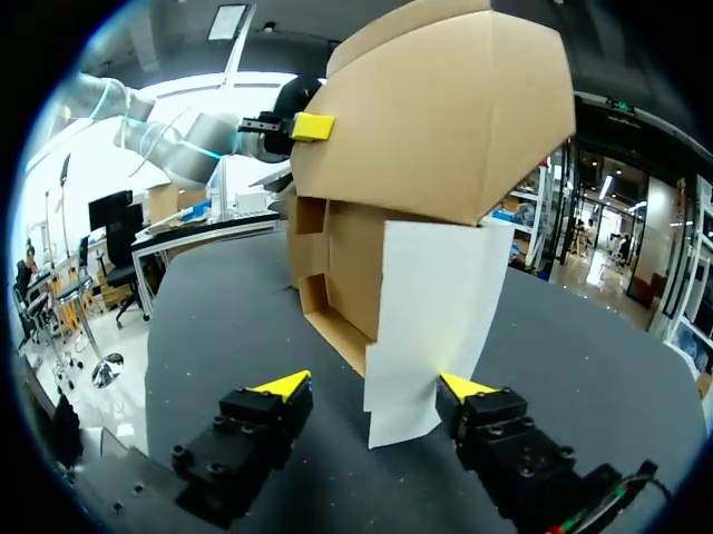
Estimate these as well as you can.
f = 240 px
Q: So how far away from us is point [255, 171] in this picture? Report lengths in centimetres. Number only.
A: 248
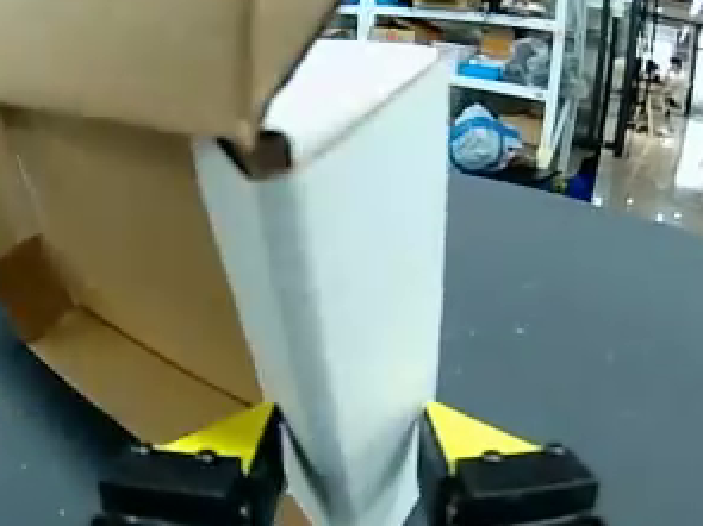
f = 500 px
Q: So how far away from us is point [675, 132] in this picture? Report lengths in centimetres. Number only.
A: 493
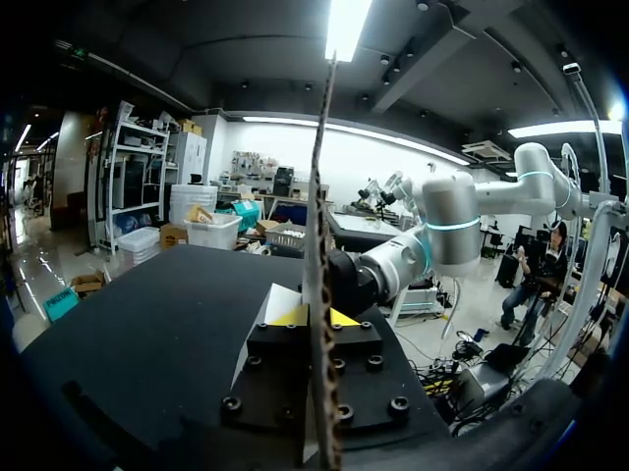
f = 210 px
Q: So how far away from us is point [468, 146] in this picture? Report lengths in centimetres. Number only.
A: 368
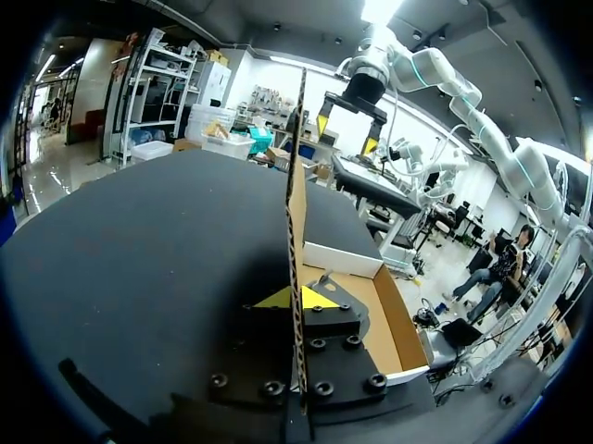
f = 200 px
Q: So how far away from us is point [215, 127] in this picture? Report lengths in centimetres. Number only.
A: 110
